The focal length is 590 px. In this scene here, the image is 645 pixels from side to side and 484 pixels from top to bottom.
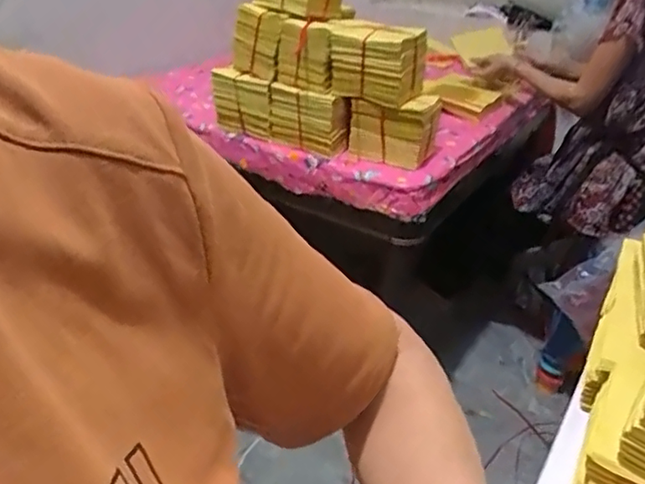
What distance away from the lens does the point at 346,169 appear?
4.387 feet

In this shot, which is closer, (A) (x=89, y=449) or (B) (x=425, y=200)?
(A) (x=89, y=449)

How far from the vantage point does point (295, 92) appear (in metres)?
1.348

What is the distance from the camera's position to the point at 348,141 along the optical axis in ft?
4.388

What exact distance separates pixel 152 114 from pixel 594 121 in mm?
1777

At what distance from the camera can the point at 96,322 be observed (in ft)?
0.603

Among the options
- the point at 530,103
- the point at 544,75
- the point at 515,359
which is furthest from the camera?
the point at 515,359

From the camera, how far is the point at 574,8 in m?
1.975

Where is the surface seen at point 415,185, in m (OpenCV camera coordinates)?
(0.200, -0.122, 1.280)

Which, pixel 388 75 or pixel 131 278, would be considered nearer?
pixel 131 278

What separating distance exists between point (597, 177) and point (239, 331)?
4.896ft

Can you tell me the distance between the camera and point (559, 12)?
200.9 centimetres

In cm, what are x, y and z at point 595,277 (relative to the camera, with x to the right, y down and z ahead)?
(70.7, 9.2, 154.0)

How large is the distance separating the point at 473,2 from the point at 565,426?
1.881 m

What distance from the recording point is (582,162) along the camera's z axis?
5.006 ft

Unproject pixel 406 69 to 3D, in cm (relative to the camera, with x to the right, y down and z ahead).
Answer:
(17.2, -35.3, 121.3)

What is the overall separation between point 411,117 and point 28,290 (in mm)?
1126

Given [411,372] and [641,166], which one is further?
[641,166]

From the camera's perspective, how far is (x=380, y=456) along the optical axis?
304 mm

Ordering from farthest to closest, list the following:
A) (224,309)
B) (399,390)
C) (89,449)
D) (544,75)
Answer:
(544,75), (399,390), (224,309), (89,449)

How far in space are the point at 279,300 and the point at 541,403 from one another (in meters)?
1.906

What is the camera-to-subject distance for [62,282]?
0.575 ft

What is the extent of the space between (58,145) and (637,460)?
470 millimetres
